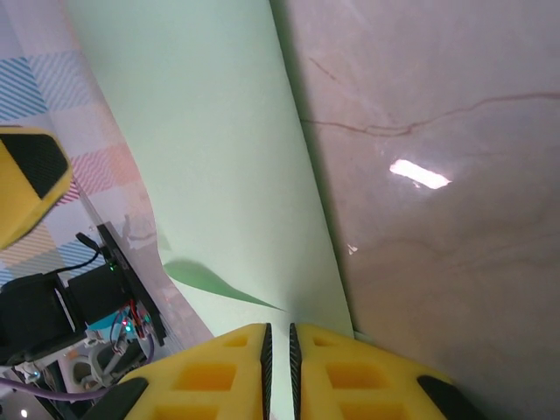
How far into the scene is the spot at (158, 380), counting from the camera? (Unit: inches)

2.4 inches.

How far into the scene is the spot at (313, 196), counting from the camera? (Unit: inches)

2.7 inches.

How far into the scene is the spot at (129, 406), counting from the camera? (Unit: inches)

2.2 inches.

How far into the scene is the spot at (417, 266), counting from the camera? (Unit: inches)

2.3 inches.

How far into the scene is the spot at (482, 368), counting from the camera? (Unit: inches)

2.2 inches.

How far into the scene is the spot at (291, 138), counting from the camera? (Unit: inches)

2.6 inches.

